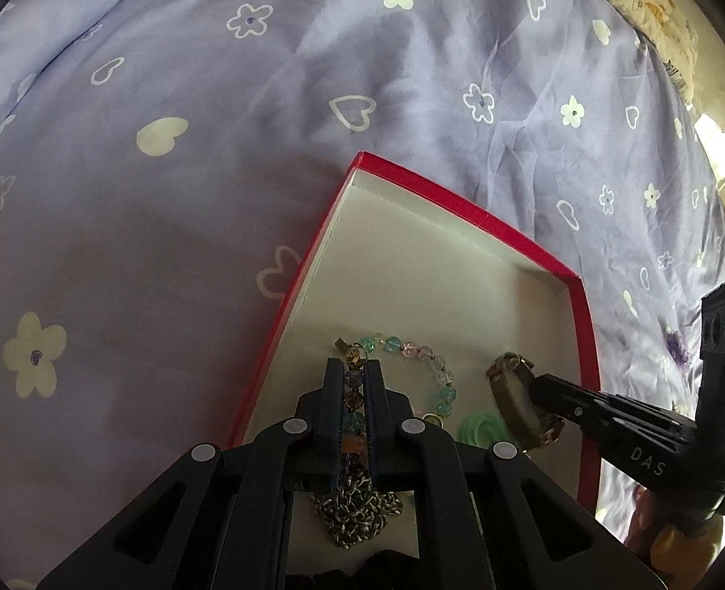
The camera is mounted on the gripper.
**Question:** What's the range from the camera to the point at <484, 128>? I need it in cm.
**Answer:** ~24.6 centimetres

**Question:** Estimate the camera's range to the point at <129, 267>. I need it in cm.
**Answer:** ~11.1 centimetres

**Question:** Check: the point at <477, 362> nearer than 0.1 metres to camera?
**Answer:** no

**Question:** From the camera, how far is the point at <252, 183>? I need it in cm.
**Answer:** ~15.9 centimetres

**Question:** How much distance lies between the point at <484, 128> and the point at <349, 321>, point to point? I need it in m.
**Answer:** ~0.241 metres

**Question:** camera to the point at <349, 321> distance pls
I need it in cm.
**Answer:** ~14.6 centimetres

